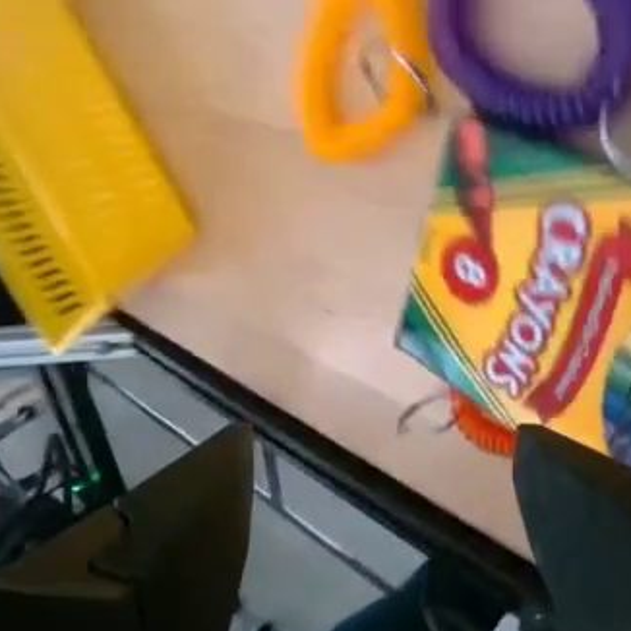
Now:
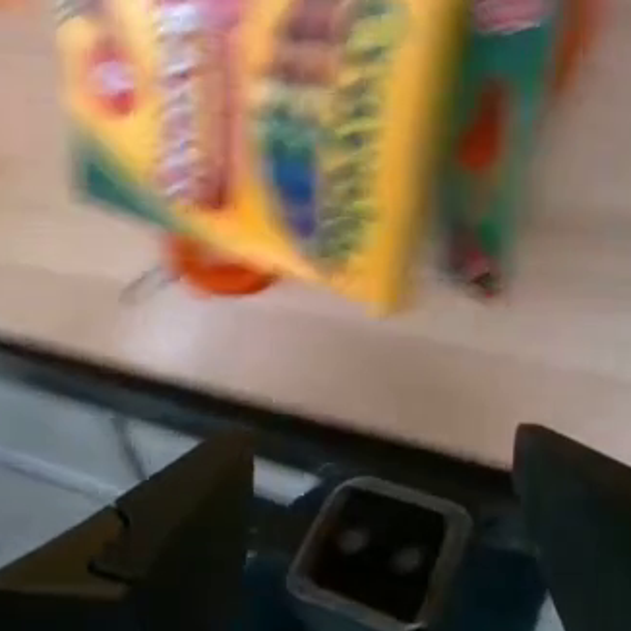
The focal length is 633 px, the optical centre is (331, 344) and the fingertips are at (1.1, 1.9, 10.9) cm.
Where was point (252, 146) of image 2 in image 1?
[609, 382]
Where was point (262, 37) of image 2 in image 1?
out of view
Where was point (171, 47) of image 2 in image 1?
[544, 271]
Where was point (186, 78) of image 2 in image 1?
[550, 301]
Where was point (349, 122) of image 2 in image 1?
out of view
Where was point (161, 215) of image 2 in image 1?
[473, 386]
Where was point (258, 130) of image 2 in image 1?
[623, 374]
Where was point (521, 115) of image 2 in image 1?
out of view
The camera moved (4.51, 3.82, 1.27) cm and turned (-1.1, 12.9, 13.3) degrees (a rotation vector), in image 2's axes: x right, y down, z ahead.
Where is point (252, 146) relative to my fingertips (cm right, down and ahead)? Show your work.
In image 1: (609, 382)
Lens distortion: small
With the camera's turn undone = (609, 382) rotated by (1.1, -12.9, -13.3) degrees = (453, 323)
Disparity in x = 453 − 252 = 201 px
Pixels from centre = 453 − 331 = 122 px
Depth = (focal length × move right − pixels from centre × move ahead) / disparity = (633 × 4.51 − 122 × 1.27) / 201 = (2854.83 − 154.94) / 201 = 2699.89 / 201 = 13.4 cm
Right of the camera = (x − centre x) × depth / focal length = (252 − 331) × 13.4 / 633 = -1.7 cm
Down from the camera = (y − centre y) × depth / focal length = (146 − 344) × 13.4 / 633 = -4.2 cm
From the fingertips = (right, down, depth) − fingertips = (-1.7, -4.2, 13.4) − (1.1, 1.9, 10.9) = (-2.8, -6.1, 2.5) cm
Would closing now pinch that exact spot? no
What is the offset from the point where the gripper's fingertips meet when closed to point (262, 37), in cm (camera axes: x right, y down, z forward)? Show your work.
In image 1: out of view, so can't triangulate
Depth by eye ≈ 12.6 cm
Right of the camera = (x − centre x) × depth / focal length = (262 − 331) × 12.6 / 633 = -1.4 cm
Down from the camera = (y − centre y) × depth / focal length = (37 − 344) × 12.6 / 633 = -6.1 cm
From the fingertips = (right, down, depth) − fingertips = (-1.4, -6.1, 12.6) − (1.1, 1.9, 10.9) = (-2.5, -8.0, 1.7) cm
Would closing now pinch that exact spot? no
